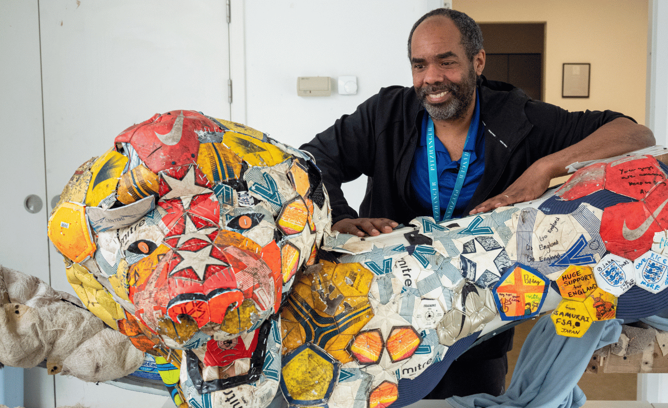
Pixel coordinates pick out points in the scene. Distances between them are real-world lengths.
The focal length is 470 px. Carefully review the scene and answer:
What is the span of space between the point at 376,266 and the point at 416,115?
0.68m

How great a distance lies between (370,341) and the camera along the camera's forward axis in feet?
2.41

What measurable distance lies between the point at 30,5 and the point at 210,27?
2.62 feet

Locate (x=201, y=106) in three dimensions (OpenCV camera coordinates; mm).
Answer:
(-618, -455, 2205)

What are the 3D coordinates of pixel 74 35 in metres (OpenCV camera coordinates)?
(-1.17, -0.76, 2.12)

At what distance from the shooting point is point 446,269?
0.77 m

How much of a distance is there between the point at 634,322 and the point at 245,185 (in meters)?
0.87

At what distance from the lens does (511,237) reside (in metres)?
0.79

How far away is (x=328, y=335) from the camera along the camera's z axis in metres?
0.73

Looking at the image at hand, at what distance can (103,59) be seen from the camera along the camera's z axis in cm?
215

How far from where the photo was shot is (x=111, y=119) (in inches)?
86.3

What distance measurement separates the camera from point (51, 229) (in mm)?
634

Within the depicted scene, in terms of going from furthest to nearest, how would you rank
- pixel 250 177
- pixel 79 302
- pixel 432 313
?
1. pixel 79 302
2. pixel 432 313
3. pixel 250 177

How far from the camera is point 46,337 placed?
0.90 metres

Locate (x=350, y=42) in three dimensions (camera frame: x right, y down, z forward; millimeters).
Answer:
(76, -726, 2125)

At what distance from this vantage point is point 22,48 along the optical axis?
210cm

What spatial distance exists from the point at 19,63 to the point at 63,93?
0.22 m

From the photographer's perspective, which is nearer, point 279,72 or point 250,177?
point 250,177

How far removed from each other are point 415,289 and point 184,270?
0.39 metres

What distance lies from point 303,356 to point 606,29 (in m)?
4.67

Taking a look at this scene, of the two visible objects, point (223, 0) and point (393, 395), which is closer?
point (393, 395)

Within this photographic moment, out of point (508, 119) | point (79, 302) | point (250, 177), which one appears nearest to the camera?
point (250, 177)

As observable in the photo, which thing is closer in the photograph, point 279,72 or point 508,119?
point 508,119
